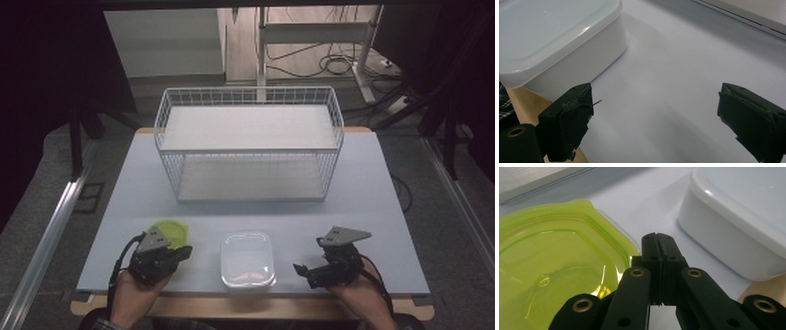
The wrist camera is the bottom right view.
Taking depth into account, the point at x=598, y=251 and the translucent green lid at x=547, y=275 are 48 millimetres apart.
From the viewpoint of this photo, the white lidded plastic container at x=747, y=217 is 126 millimetres away.
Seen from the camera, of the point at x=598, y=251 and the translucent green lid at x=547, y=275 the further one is the point at x=598, y=251.
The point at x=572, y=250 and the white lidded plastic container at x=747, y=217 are 155 millimetres apart.
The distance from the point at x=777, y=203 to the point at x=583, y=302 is 166 millimetres.
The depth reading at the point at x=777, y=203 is 138 millimetres.
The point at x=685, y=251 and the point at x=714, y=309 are 129 millimetres apart.
